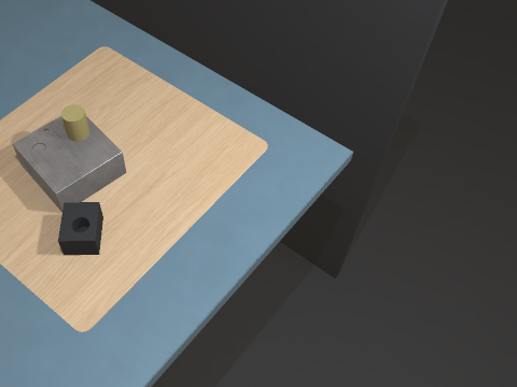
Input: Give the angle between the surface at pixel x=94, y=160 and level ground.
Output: Around 1 deg
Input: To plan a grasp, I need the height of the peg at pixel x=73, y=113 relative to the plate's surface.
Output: Around 5 centimeters
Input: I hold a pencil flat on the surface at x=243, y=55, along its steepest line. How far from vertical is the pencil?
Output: Around 0 deg
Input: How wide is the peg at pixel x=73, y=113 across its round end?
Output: Around 4 centimeters
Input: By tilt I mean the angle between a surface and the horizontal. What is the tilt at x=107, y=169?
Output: Around 89 deg
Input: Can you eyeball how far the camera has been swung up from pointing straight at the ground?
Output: Around 35 deg
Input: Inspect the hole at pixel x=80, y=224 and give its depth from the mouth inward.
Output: Around 3 centimeters
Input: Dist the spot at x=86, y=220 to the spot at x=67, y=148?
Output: Around 14 centimeters
